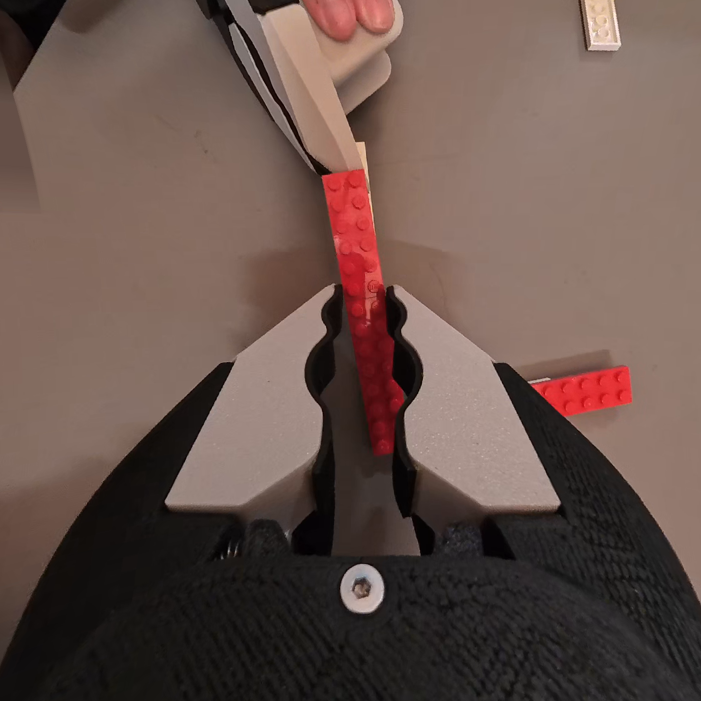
> Work out how far the shorter red plate at (586, 396) is from the camera's viewpoint.
(a) 15.8 centimetres
(b) 26.3 centimetres
a
> Work out how far the grey table at (552, 188) is from the camera's viewpoint.
(a) 18.0 centimetres
(b) 36.0 centimetres
(c) 25.4 centimetres
(d) 12.7 centimetres
a
> Work out how far the long red plate at (357, 242) is from the camera's viewpoint.
(a) 14.5 centimetres
(b) 34.2 centimetres
(c) 52.6 centimetres
(d) 22.3 centimetres
a
